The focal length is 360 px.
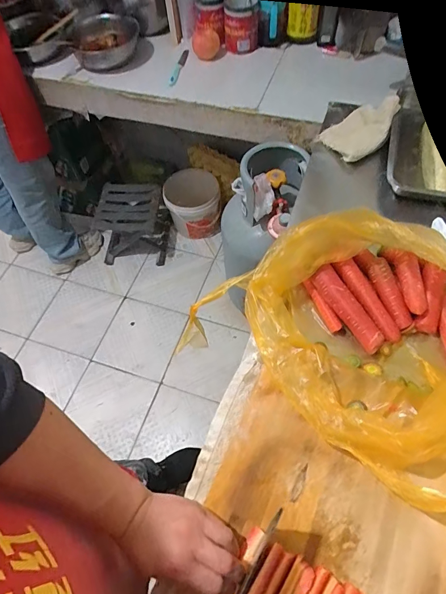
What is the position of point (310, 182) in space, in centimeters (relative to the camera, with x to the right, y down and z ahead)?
(17.9, -23.6, 74.6)

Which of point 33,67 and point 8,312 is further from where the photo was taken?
point 8,312

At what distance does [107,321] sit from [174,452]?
0.605m

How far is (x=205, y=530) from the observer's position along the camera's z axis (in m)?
0.395

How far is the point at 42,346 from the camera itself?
59.60 inches

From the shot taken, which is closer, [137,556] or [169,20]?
[137,556]

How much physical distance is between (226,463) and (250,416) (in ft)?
0.231

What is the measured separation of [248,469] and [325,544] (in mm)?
121

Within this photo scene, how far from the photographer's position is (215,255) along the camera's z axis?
5.463 feet

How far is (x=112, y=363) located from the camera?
1.455 metres

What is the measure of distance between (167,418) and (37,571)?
1.044 metres

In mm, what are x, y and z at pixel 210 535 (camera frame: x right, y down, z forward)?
(-14, 259, 394)

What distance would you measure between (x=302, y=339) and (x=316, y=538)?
0.252 metres

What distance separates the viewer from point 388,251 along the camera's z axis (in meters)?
0.627

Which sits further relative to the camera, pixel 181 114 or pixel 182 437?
pixel 182 437

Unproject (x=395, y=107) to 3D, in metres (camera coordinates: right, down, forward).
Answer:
(0.356, -0.391, 0.751)

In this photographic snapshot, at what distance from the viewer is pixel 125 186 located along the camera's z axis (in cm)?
161.2

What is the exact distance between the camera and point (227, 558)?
37.8 centimetres

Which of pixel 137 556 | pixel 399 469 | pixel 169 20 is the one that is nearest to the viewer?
pixel 137 556

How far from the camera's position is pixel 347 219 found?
534 mm

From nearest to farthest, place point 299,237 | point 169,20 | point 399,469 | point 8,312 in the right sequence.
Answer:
point 399,469
point 299,237
point 169,20
point 8,312

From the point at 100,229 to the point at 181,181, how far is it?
416mm

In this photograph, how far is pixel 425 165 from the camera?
737 mm
